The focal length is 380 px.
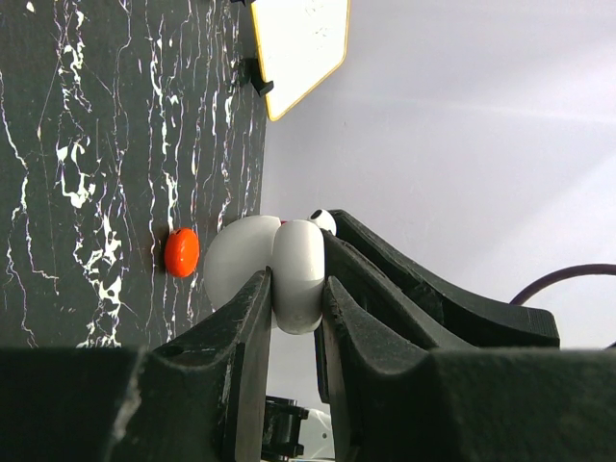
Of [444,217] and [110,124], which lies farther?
[444,217]

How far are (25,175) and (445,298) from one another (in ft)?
0.72

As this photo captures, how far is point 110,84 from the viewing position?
255 millimetres

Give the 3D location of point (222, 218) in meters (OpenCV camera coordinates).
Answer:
(-0.110, -0.022, 0.533)

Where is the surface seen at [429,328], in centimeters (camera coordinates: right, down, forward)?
(5.1, 3.8, 15.0)

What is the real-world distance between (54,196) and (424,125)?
67.6cm

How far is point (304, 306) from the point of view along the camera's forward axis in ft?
0.45

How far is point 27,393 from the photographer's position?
3.1 centimetres

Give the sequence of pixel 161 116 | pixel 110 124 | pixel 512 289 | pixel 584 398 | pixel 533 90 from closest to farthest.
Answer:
pixel 584 398 → pixel 110 124 → pixel 161 116 → pixel 533 90 → pixel 512 289

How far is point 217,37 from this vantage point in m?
0.44

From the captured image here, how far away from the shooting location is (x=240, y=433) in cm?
7.5

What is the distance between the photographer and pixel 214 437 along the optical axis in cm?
6.3

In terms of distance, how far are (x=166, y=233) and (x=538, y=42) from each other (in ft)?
2.43

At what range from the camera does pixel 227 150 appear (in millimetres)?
521

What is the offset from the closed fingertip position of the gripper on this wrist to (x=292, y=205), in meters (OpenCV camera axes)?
(-0.017, -0.078, 0.645)

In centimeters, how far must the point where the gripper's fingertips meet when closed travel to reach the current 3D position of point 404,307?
4.5

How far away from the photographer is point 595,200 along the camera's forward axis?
707 mm

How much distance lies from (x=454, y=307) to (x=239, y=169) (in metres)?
0.46

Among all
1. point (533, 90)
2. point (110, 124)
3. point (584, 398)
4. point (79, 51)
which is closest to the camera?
point (584, 398)

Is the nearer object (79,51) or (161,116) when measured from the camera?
(79,51)

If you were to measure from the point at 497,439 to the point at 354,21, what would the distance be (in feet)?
2.69

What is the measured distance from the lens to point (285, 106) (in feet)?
2.17

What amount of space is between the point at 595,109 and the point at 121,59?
79.9cm

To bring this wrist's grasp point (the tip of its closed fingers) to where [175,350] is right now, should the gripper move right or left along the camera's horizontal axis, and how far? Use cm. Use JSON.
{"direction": "left", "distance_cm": 2.3}

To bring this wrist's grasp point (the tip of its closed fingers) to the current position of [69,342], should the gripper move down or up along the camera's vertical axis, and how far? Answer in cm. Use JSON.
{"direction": "down", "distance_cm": 5.1}

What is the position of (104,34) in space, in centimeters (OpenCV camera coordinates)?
(-12.8, -13.0, 24.4)
